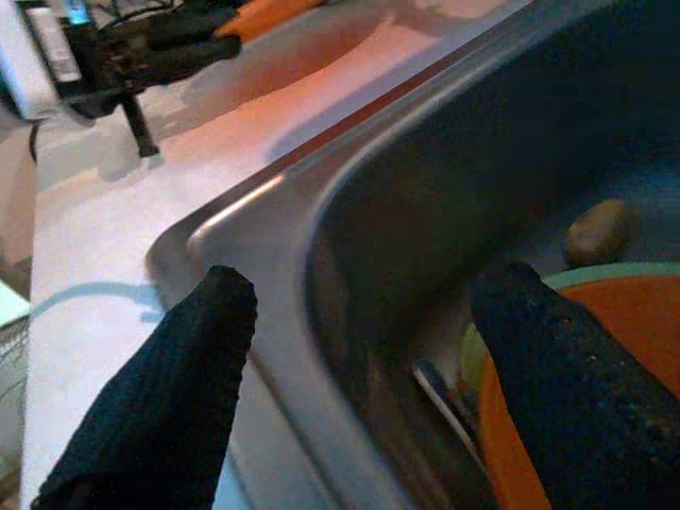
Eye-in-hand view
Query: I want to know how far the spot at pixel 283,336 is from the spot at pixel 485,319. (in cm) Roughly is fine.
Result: 8 centimeters
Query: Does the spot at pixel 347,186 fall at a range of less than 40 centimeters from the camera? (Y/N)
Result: Y
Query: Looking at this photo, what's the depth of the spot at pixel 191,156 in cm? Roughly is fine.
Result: 29 centimeters
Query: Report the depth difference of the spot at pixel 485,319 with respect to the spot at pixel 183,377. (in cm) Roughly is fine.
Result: 3 centimeters
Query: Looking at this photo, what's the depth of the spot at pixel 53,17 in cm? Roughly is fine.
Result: 20 centimeters
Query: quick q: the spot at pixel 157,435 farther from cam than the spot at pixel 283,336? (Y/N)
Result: N
